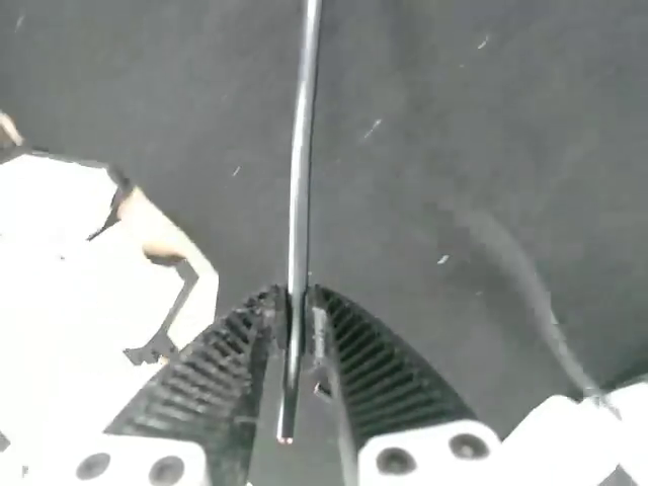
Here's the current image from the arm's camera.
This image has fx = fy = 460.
Can you tell how far the spot at pixel 477,41 is from the camera?
(A) 7 cm
(B) 25 cm
(C) 13 cm
Answer: C
Can you tell how far the spot at pixel 196,405 is from the camera?
(A) 18 cm
(B) 2 cm
(C) 4 cm
(D) 9 cm
Answer: D
Can you tell how far the spot at pixel 623,78 is from the camera?
(A) 13 cm
(B) 7 cm
Answer: A
Can you tell how far the spot at pixel 565,145 is from the camera?
(A) 35 cm
(B) 14 cm
(C) 22 cm
(D) 54 cm
Answer: B
Can you tell how far the spot at pixel 394,451 is from the camera?
(A) 11 cm
(B) 16 cm
(C) 8 cm
(D) 22 cm
Answer: C
Can you tell how far the spot at pixel 645,272 is from the camera?
(A) 15 cm
(B) 28 cm
Answer: A
